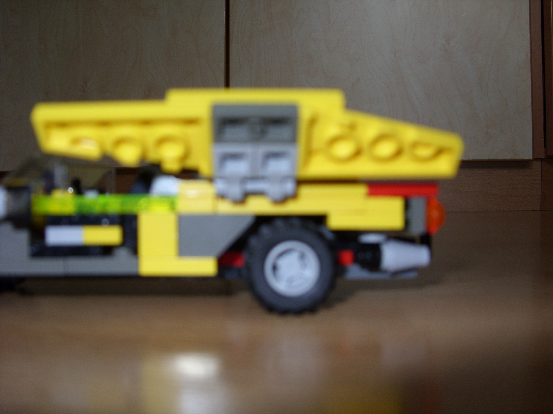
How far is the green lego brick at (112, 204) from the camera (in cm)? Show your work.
Endpoints: (31, 205), (176, 203)
Physical size: about 3.2 cm
Size in pixels = sqrt((176 - 31)^2 + (205 - 203)^2) = 145 px
Focal length: about 610 px
Distance = focal length * physical size / size in pixels = 610 * 3.2 / 145 = 13.5 cm
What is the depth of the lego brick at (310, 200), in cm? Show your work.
Endpoints: (216, 205), (405, 205)
Physical size: about 4.1 cm
Size in pixels = 405 - 216 = 189 px
Distance = focal length * physical size / size in pixels = 610 * 4.1 / 189 = 13.2 cm
